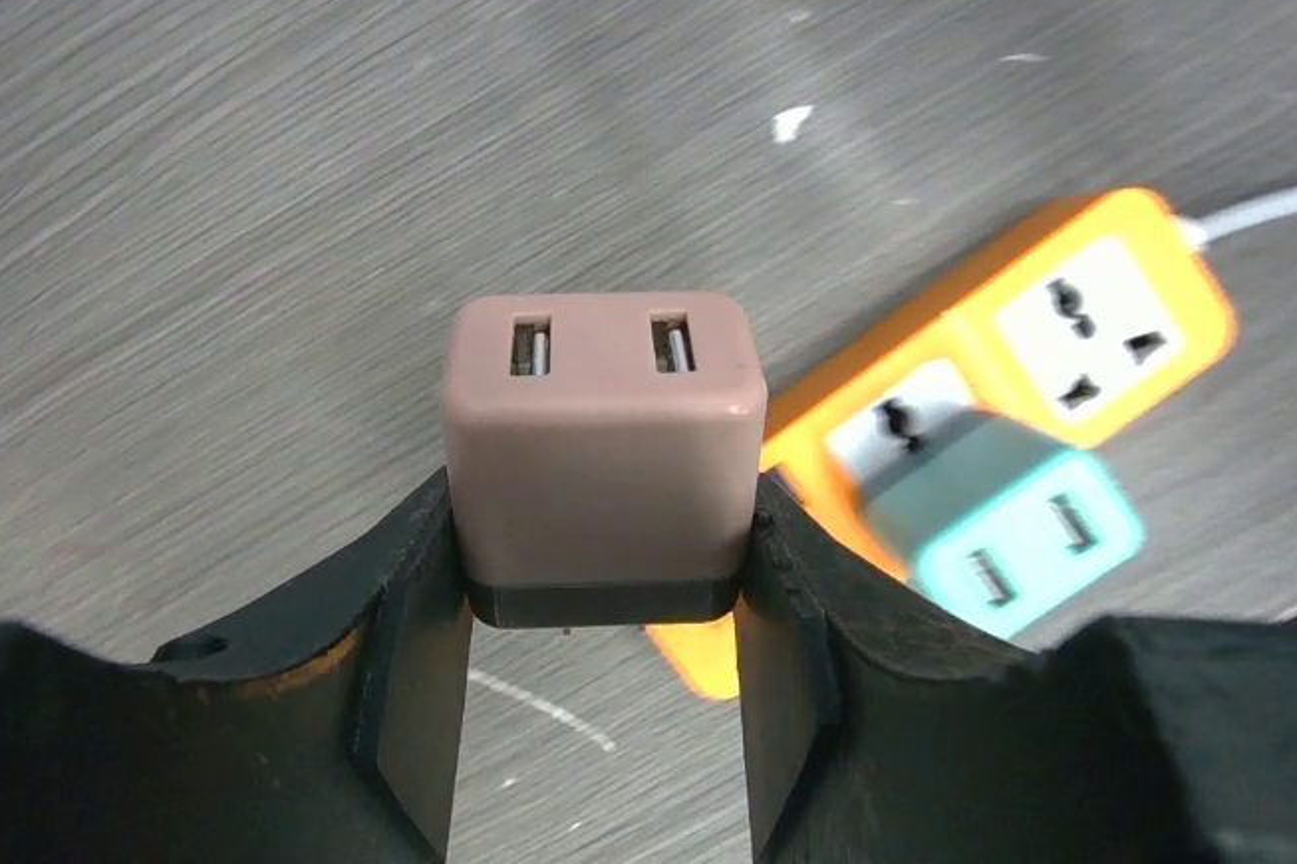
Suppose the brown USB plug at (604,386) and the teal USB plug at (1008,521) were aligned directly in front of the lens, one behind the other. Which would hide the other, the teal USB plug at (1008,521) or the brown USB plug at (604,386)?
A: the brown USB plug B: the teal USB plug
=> A: the brown USB plug
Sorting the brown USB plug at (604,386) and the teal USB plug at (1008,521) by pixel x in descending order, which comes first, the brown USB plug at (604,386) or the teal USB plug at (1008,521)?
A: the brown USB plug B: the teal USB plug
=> B: the teal USB plug
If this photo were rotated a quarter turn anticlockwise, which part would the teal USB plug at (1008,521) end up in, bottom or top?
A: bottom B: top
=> B: top
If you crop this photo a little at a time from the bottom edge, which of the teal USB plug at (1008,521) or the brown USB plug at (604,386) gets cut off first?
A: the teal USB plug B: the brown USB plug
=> A: the teal USB plug
